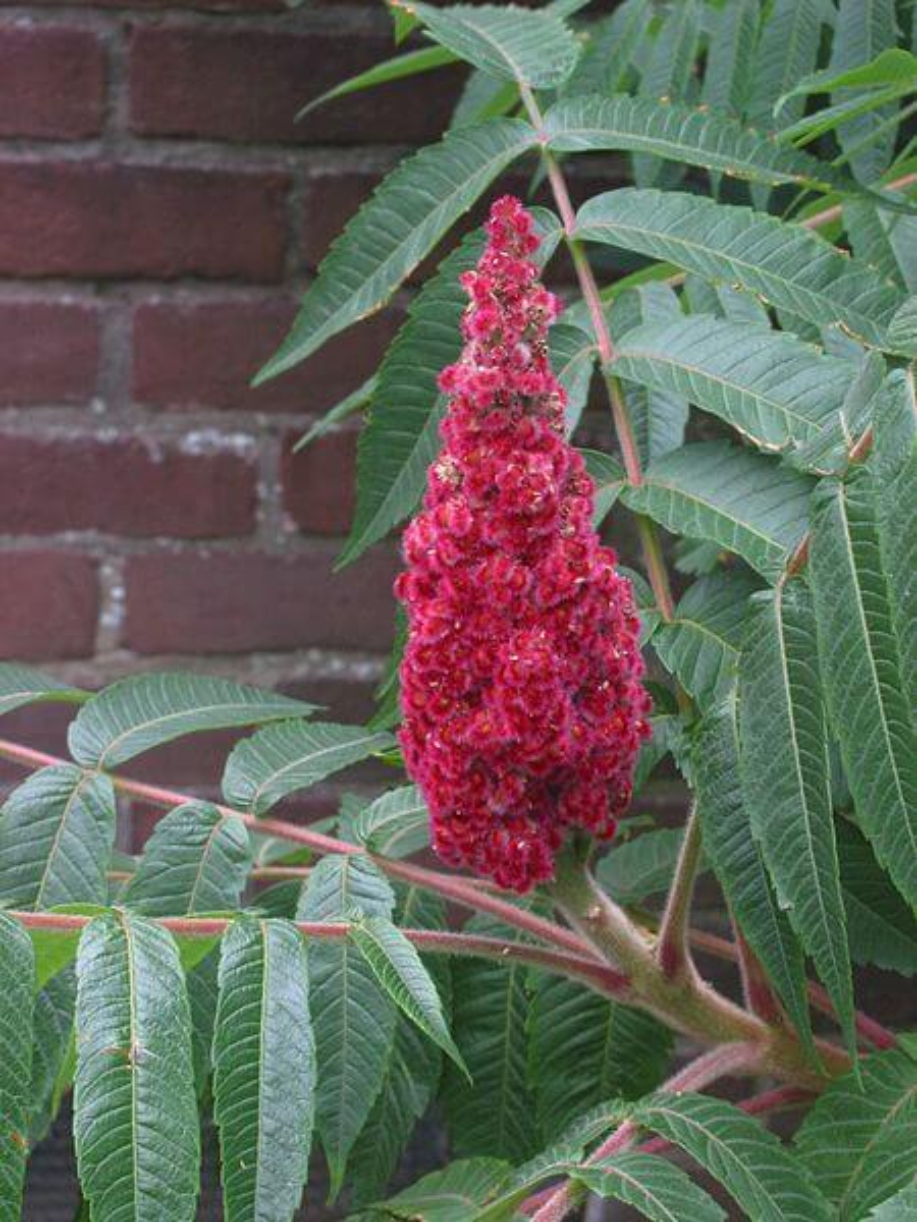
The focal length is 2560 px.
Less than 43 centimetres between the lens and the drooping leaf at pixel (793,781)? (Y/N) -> N
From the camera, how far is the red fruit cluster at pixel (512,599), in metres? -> 0.760 metres
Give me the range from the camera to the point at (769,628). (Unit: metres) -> 0.776 metres
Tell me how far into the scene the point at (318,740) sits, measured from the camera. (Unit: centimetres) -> 89.3 centimetres
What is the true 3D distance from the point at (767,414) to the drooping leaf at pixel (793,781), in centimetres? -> 12.9 centimetres
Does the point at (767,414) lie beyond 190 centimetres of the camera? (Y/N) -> N
